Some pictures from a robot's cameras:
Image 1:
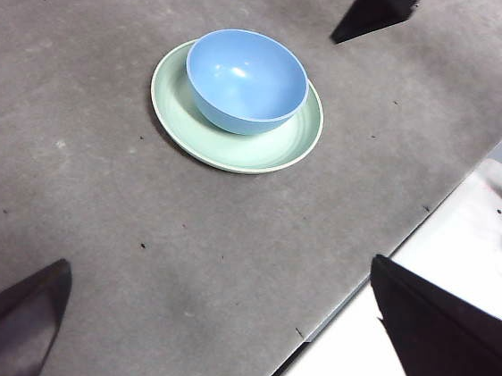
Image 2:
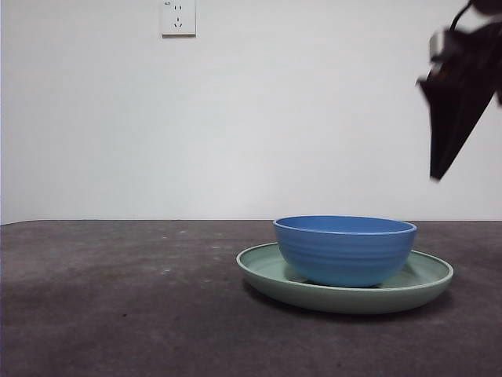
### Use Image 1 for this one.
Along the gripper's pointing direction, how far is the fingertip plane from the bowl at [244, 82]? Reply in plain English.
The approach depth from the fingertips to the bowl at [244, 82] is about 39.6 cm.

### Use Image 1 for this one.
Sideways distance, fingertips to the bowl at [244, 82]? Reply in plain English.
Measured left/right from the fingertips, the bowl at [244, 82] sits 2.5 cm to the right.

